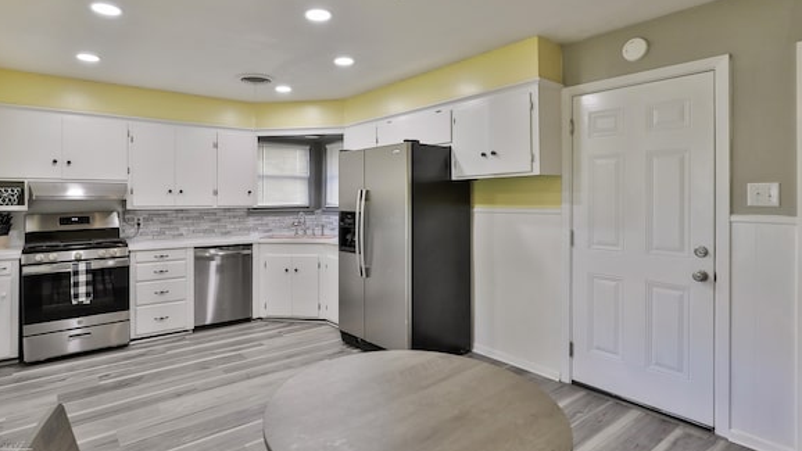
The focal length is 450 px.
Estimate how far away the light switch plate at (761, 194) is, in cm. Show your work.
Edge pixels: (746, 194), (779, 194)
Actual size: about 17.2 cm
Size in the image = 779 - 746 = 33 px
Distance = focal length * actual size / size in the image = 450 * 17.2 / 33 = 234.5 cm
